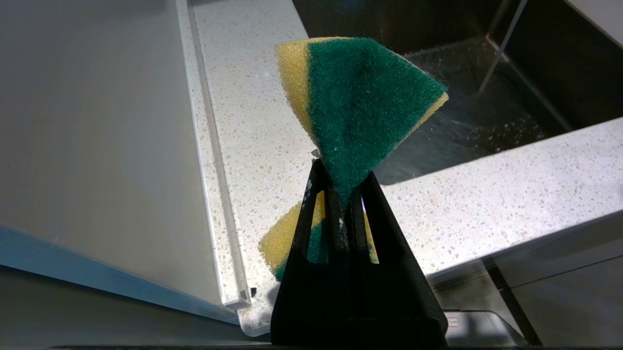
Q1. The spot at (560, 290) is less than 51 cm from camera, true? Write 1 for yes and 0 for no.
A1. 0

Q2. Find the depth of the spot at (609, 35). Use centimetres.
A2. 45.0 cm

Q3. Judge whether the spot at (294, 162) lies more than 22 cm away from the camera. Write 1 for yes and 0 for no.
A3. 1

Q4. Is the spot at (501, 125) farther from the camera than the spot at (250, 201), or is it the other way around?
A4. the spot at (501, 125)

